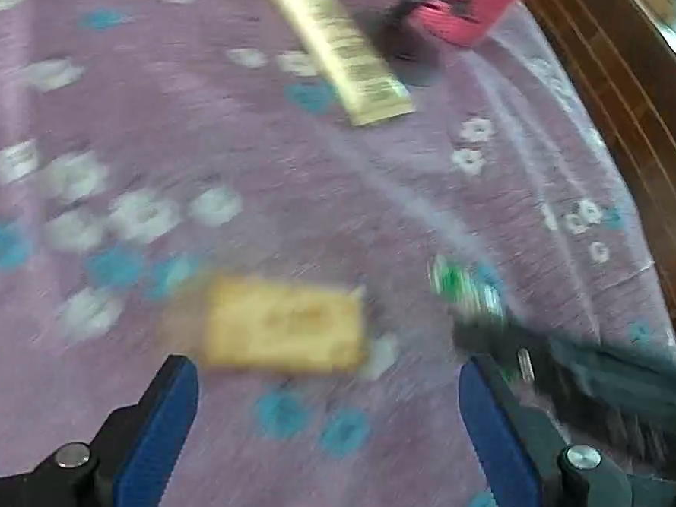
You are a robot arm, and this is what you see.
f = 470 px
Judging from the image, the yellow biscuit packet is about 84 mm long.
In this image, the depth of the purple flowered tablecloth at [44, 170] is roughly 172 mm.
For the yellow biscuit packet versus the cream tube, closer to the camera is the yellow biscuit packet.
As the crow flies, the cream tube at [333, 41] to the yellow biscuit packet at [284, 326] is 182 mm.
